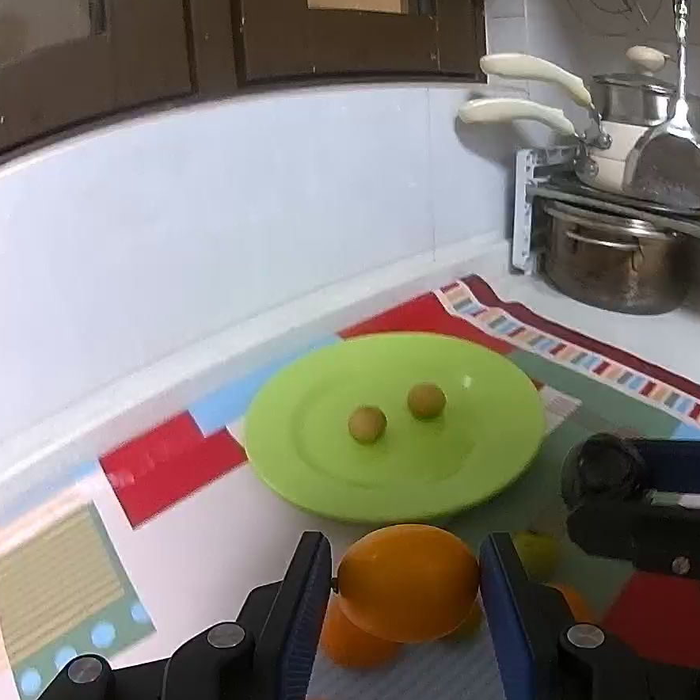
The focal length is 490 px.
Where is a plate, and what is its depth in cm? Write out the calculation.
Position in the image: (490, 454)
Edges: (243, 435), (545, 420)
Apparent span = √((545 - 243)² + (435 - 420)²) = 302 px
Physical span ≈ 21.5 cm
Distance = focal length × physical span / apparent span = 490 × 21.5 / 302 = 34.9 cm
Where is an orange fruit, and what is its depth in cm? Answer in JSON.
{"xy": [407, 581], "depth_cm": 11.3}
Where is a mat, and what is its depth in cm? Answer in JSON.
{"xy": [55, 581], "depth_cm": 25.1}
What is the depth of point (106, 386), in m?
0.329
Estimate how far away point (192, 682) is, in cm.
6.3
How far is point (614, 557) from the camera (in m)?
0.123
